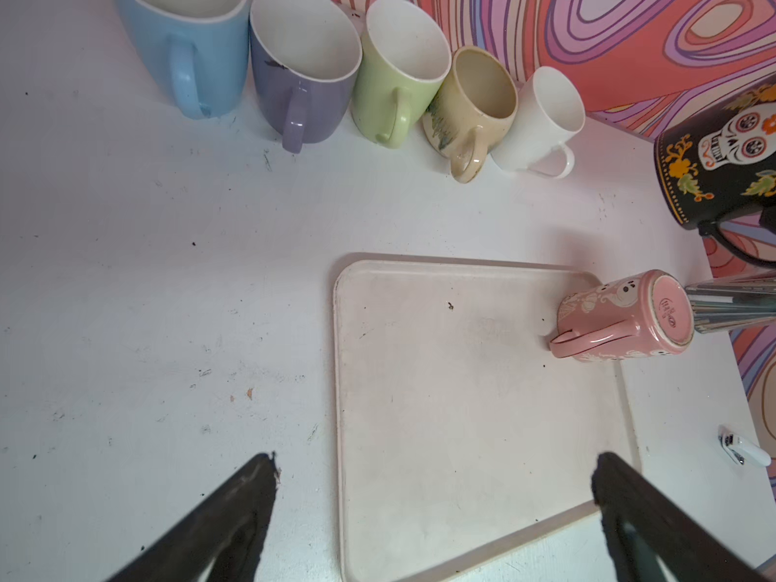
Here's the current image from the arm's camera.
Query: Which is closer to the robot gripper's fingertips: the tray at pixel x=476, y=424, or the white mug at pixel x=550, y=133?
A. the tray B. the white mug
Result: A
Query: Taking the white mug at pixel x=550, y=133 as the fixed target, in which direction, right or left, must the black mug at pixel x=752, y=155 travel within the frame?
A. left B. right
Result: A
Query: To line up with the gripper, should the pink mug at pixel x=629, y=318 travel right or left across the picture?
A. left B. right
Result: A
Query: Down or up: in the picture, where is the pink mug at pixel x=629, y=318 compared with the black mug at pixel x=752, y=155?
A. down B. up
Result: A
